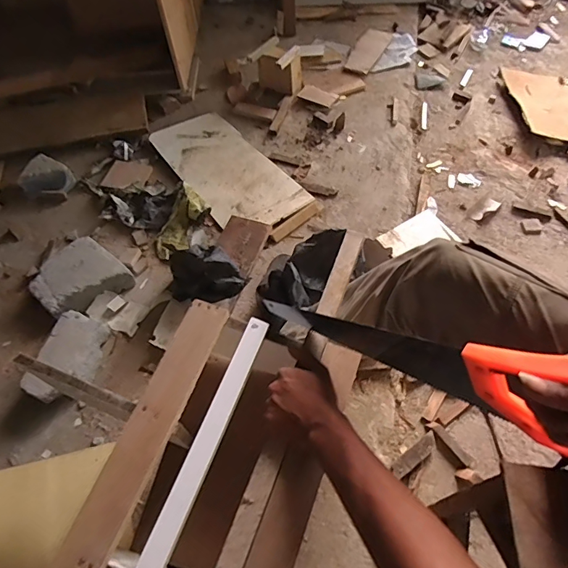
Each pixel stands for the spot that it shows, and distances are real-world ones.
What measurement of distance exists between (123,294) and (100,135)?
2.066 ft

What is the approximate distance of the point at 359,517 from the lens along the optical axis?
403mm

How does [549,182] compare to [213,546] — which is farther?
[549,182]

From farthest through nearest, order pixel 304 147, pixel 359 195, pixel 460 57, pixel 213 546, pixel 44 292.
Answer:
1. pixel 460 57
2. pixel 304 147
3. pixel 359 195
4. pixel 44 292
5. pixel 213 546

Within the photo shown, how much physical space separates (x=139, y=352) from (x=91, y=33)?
1289 millimetres

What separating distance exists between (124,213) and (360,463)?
3.393 ft

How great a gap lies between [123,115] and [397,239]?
3.250 ft

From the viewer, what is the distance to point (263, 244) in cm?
116.4

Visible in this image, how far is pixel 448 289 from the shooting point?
1.944 ft

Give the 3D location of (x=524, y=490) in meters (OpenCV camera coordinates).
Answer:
(0.267, 0.229, 0.482)

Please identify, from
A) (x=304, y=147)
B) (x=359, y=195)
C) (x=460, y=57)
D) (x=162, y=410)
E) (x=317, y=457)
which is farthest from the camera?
(x=460, y=57)

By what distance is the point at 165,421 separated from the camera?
54.6cm

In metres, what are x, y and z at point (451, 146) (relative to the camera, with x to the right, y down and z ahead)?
(0.545, -0.448, 1.409)

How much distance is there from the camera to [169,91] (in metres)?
1.526

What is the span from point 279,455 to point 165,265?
74.1 centimetres

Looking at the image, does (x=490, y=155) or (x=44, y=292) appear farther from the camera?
(x=490, y=155)

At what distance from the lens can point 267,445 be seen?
0.526m

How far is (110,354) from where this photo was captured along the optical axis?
1.012 metres

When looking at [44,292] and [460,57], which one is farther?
[460,57]

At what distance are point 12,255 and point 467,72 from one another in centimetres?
164.8

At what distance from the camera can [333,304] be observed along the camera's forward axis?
62.3 centimetres

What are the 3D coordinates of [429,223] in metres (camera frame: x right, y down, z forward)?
(0.398, -0.166, 1.187)

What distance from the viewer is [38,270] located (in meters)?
1.132
